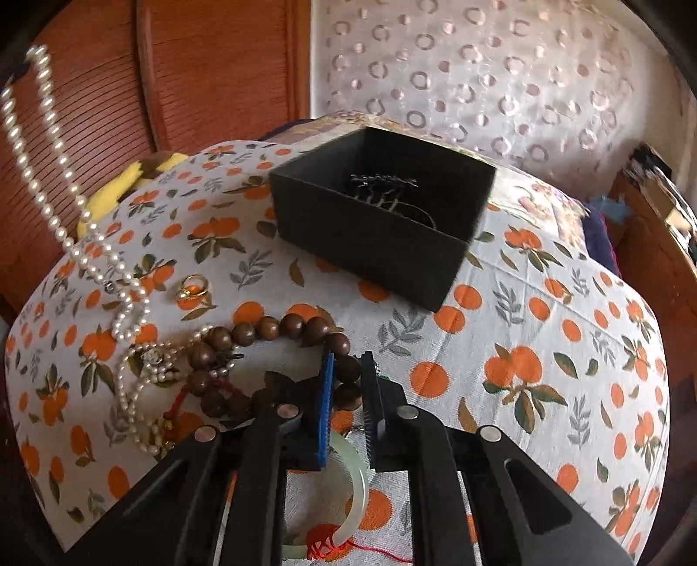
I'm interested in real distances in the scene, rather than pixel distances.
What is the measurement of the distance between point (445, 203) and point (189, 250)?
21.8 cm

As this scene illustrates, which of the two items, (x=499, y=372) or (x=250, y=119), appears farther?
(x=250, y=119)

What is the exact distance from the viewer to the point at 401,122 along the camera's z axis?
1694 millimetres

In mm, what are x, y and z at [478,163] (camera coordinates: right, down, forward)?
(106, -105, 180)

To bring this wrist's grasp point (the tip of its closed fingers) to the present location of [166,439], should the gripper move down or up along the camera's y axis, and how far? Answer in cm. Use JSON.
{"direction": "down", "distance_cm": 4.0}

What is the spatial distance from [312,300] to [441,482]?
0.13m

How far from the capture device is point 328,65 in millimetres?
1536

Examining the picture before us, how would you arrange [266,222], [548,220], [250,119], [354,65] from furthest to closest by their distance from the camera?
[354,65], [250,119], [548,220], [266,222]

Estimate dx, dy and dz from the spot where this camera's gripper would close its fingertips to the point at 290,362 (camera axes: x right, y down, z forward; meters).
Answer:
(-0.031, 0.000, 0.007)

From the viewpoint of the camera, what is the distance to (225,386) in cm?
12.4

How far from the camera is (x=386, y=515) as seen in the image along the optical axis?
0.09m

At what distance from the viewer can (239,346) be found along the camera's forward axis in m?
0.14

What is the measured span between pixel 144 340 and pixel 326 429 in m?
0.14

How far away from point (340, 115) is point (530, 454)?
144.8 cm

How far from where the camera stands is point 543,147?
1.27 metres

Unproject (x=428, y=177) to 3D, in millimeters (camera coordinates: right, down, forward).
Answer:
(71, -101, 211)

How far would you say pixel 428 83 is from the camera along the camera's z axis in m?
1.38

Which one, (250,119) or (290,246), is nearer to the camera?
(290,246)

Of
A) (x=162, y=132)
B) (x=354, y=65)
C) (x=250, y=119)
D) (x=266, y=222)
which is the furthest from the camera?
(x=354, y=65)

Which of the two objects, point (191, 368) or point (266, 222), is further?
point (266, 222)

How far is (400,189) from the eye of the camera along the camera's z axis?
221 millimetres

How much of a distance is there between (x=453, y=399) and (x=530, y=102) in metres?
2.01

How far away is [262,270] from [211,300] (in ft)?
0.13

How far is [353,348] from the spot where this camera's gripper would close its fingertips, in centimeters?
1.5

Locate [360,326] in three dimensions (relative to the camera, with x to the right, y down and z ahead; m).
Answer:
(0.008, 0.018, 0.151)

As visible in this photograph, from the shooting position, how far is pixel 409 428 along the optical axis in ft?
0.23

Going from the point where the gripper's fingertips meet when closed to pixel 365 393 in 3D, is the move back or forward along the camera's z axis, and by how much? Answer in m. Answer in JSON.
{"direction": "back", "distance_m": 0.042}
